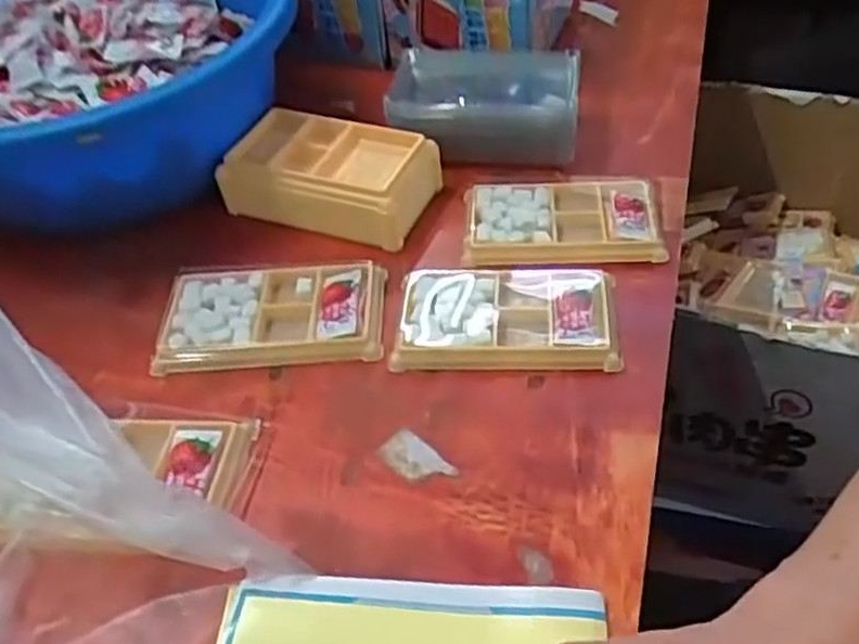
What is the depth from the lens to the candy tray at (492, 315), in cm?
48.4
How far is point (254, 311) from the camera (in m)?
0.49
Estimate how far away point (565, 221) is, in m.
0.54
